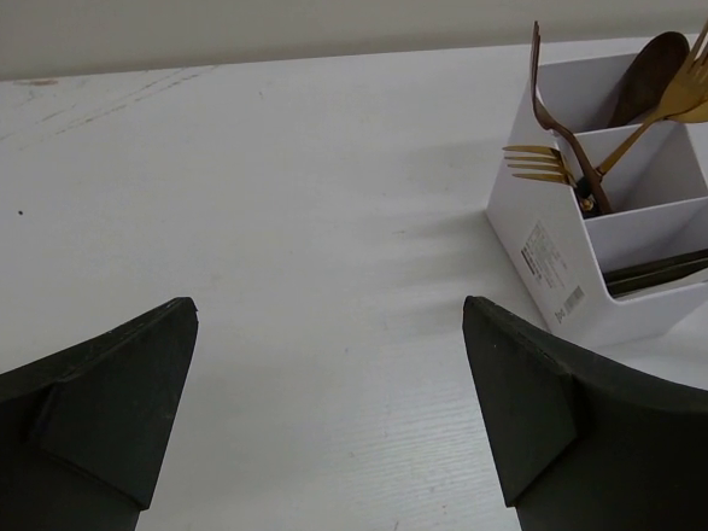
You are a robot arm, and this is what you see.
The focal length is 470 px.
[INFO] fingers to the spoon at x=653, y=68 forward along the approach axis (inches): 8.1
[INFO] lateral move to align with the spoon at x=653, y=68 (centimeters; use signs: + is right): 20.8
